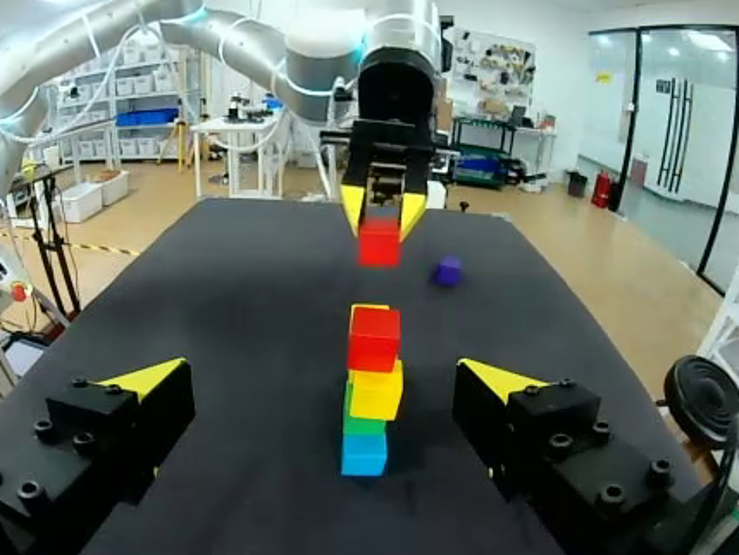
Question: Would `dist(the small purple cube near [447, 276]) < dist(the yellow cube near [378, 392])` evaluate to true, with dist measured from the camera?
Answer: No.

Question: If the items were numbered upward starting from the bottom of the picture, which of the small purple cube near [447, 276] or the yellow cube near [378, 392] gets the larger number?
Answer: The small purple cube.

